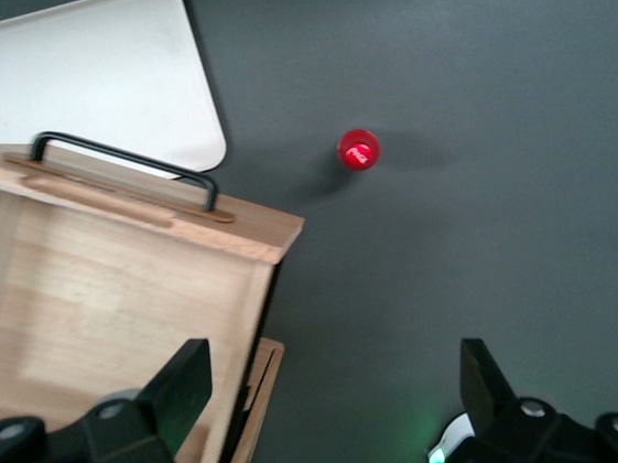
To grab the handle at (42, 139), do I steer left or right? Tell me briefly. Left, judging by the image.
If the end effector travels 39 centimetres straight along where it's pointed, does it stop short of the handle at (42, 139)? no
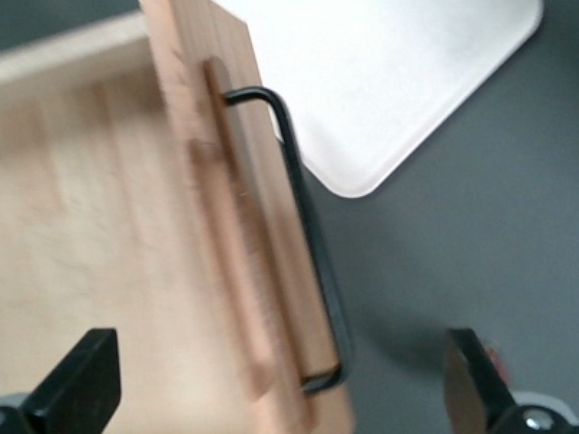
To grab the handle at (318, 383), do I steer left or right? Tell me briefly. Right, judging by the image.
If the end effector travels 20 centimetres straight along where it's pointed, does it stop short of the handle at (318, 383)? no
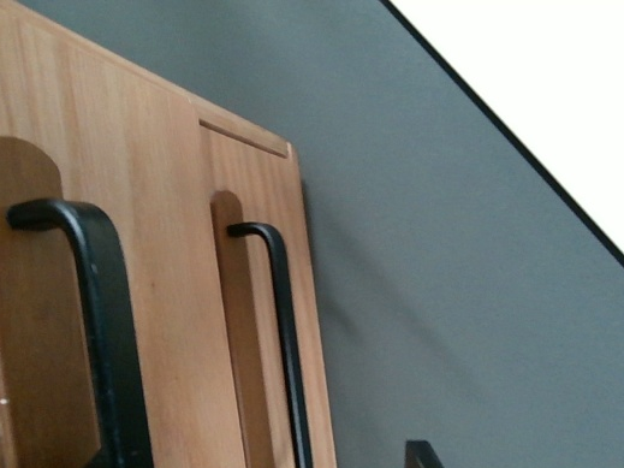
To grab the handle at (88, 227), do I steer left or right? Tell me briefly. Left, judging by the image.
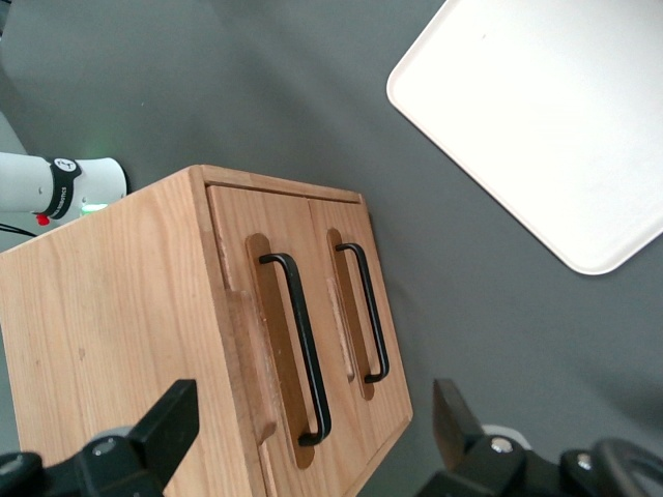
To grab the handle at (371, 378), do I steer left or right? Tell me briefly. Right, judging by the image.
